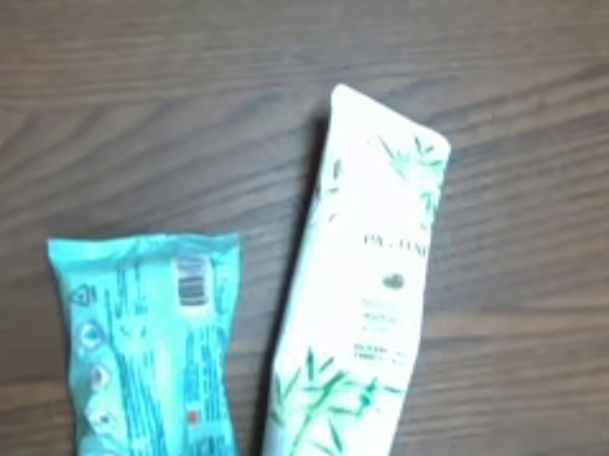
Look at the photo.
The surface at (503,383) is at a depth of 0.407m.
The distance from the camera to the surface at (574,424) is 0.410m.
Taking depth into account, the surface at (510,309) and the surface at (574,424) are 0.064m apart.
